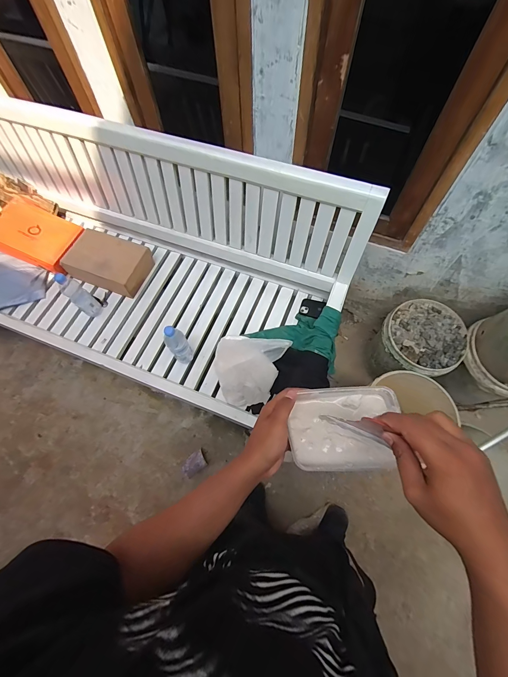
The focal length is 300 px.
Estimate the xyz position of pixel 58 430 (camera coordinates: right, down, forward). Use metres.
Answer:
(-0.969, 0.455, 1.466)

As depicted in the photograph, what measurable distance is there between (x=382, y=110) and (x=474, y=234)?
1003 millimetres

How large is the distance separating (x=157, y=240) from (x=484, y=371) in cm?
150.9

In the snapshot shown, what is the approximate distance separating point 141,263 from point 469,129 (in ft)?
3.846

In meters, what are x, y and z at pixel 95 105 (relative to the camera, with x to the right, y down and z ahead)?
(-0.648, -0.955, 1.209)

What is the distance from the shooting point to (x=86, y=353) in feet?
3.859

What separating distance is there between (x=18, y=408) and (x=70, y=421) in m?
0.271

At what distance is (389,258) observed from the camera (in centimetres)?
123.3

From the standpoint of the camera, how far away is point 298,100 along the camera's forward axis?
2.833 ft

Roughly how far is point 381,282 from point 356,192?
611 millimetres

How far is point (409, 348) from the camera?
3.808 ft

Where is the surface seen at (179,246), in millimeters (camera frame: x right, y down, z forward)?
(-343, -424, 1363)

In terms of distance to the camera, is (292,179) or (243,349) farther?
(243,349)

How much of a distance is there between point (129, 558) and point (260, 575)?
0.159m

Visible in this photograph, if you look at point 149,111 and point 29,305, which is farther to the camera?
point 29,305

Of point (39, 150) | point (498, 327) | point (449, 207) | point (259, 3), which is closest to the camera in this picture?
point (259, 3)

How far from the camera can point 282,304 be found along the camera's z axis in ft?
4.083

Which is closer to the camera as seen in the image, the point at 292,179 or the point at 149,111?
the point at 292,179

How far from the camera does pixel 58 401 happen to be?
1.524 meters

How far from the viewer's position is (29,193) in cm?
141.7

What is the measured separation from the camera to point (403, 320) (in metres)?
1.226

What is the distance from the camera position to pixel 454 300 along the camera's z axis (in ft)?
4.202

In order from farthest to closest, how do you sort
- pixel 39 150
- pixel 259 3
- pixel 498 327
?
1. pixel 39 150
2. pixel 498 327
3. pixel 259 3
